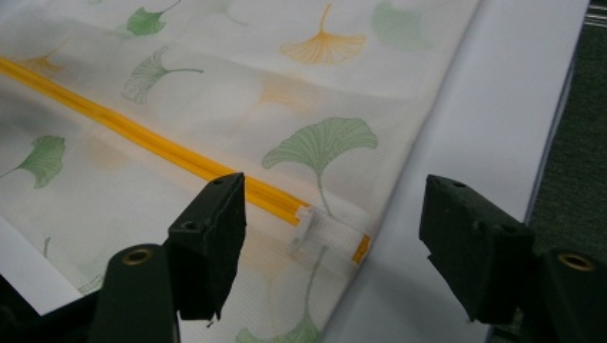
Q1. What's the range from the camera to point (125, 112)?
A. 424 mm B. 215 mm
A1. B.

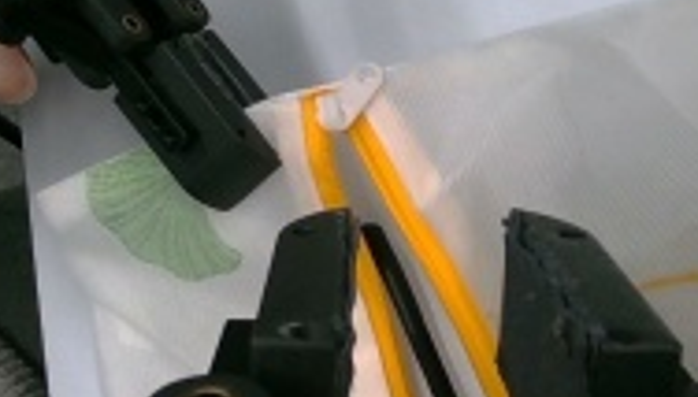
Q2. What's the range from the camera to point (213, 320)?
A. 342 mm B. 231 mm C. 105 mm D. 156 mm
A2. B.

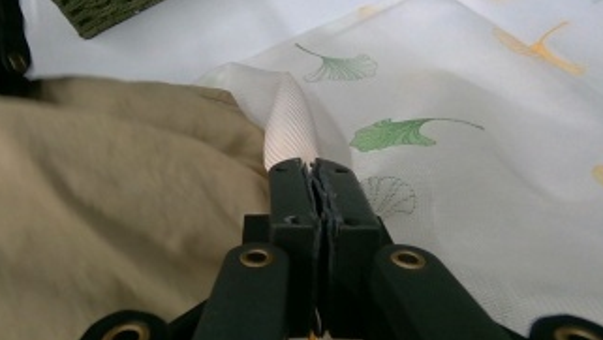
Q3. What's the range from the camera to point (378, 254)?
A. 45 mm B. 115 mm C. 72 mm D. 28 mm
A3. C.

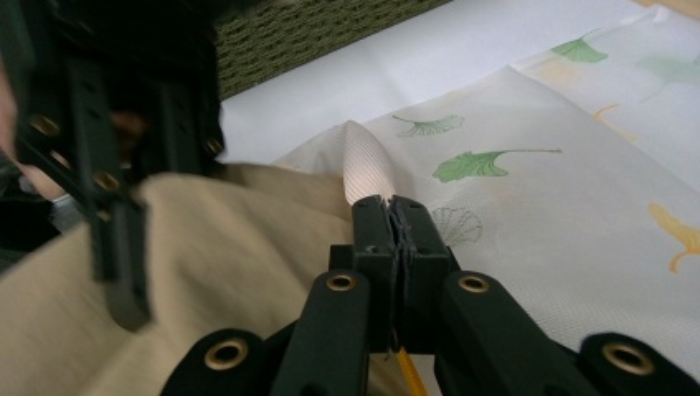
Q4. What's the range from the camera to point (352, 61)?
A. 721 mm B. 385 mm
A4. B.

